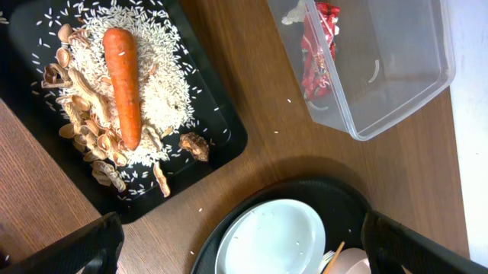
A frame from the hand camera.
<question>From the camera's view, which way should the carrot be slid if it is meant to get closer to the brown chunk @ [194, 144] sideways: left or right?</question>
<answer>Right.</answer>
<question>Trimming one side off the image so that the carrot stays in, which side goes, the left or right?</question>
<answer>Right.</answer>
